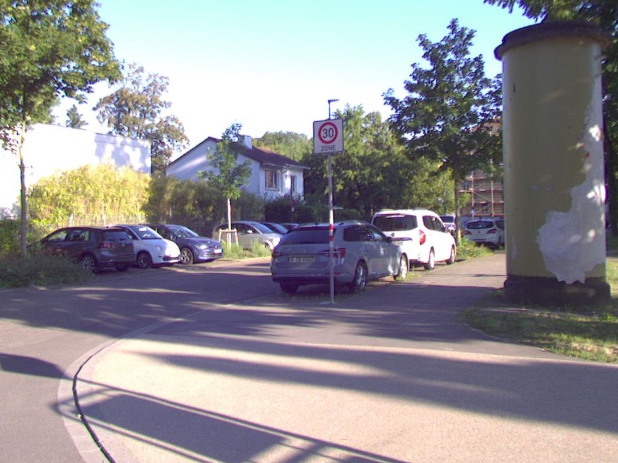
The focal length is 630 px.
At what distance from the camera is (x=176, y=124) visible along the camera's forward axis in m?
59.1

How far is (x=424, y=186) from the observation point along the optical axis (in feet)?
233

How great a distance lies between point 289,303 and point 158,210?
66.0ft

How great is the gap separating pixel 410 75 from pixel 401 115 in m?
1.67

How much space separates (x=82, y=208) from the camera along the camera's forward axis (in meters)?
25.6

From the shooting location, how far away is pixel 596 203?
32.4ft

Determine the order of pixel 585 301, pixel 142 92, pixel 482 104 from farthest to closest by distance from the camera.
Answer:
pixel 142 92
pixel 482 104
pixel 585 301

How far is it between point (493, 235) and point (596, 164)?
22.4m

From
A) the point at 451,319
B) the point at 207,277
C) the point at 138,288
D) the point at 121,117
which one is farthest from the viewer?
the point at 121,117

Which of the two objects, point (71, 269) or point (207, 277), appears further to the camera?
point (207, 277)

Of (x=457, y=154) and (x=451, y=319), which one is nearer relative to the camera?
(x=451, y=319)

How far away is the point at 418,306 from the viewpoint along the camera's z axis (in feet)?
34.2

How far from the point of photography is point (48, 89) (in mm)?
15795

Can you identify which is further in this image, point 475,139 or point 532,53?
point 475,139

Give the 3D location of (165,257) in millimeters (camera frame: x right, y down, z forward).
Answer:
(-4900, 853, 20860)

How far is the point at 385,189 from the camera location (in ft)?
198

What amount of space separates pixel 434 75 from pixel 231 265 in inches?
401

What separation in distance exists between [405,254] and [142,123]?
47720mm

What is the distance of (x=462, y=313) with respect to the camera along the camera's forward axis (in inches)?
367

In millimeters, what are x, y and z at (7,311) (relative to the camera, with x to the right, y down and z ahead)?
(-5440, 1431, 10772)

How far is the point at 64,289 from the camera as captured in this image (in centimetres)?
1528

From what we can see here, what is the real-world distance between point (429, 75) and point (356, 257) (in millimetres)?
13121

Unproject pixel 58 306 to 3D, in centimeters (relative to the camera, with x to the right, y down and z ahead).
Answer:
(-472, 140, 1136)
